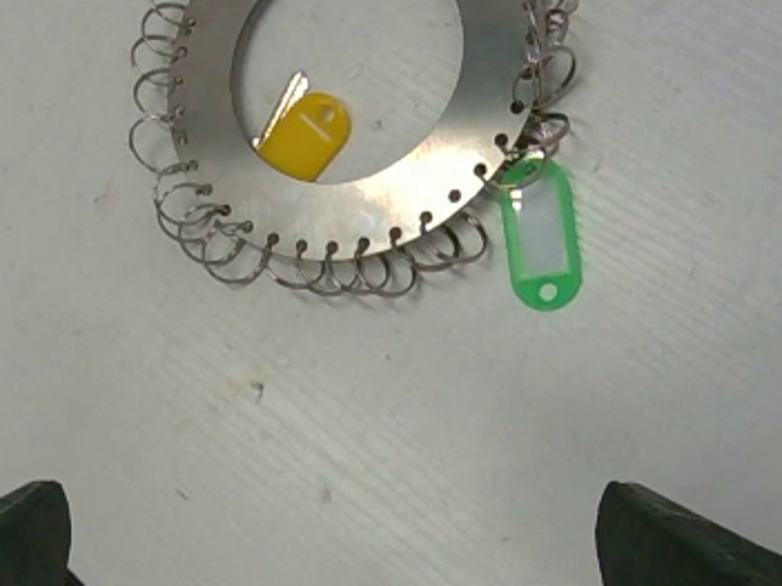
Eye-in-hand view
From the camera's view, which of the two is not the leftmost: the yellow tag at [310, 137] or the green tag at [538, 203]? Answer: the green tag
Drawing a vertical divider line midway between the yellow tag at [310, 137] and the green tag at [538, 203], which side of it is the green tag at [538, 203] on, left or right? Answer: right
